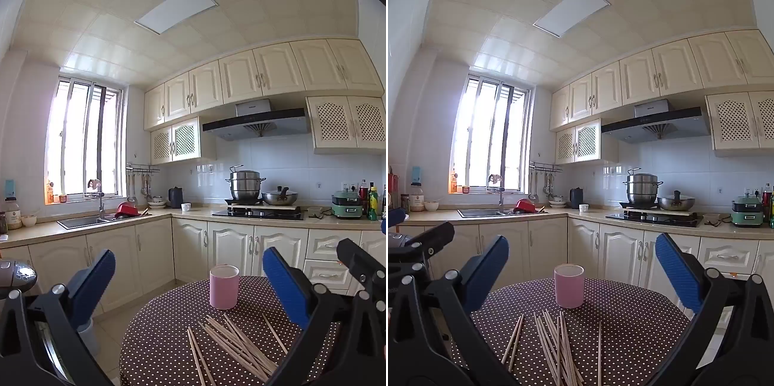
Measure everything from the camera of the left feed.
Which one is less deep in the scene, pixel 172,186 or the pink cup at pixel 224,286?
Of pixel 172,186 and the pink cup at pixel 224,286, nearest the camera position is the pink cup at pixel 224,286.
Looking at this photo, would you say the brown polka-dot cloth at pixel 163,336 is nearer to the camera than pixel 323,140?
yes
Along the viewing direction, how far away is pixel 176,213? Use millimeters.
Measured from the camera, pixel 176,213 is 1781mm away.
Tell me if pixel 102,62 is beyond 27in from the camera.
yes
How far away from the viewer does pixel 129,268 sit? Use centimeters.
The distance between the lens and pixel 129,268 is 138.1cm.
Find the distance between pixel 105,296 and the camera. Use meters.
Looking through the camera, pixel 105,296 is about 1.160m away.
